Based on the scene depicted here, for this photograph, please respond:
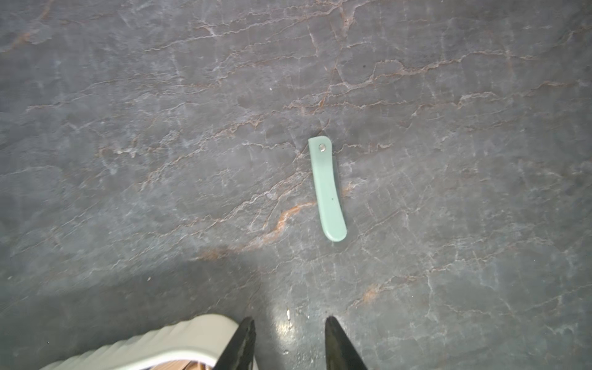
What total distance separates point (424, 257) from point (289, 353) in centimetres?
16.5

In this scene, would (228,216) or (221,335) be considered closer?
(221,335)

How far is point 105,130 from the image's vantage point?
8.14 inches

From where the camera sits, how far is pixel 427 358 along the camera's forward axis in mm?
213

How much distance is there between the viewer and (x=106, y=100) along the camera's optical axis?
0.207 metres

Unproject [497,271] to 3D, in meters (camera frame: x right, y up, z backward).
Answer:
(0.215, -0.084, -0.213)

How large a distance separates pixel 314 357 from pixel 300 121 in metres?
0.223

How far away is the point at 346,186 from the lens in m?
0.211

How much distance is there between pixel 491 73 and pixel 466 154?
0.269 feet

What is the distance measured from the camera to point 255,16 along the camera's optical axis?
0.208 metres

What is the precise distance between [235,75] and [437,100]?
0.207 metres

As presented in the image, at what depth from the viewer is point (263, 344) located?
20.9 cm

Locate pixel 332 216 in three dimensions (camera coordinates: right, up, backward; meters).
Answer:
(0.042, -0.029, -0.201)

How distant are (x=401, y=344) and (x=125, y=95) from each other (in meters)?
0.366

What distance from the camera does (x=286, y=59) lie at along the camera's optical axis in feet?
0.686

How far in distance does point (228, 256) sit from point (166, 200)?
0.269ft

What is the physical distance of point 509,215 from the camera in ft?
0.700

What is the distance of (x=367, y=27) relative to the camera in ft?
0.688

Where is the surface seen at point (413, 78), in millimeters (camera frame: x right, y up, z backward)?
(127, 101, -211)

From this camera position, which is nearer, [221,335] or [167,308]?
[221,335]

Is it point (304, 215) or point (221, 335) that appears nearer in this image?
point (221, 335)
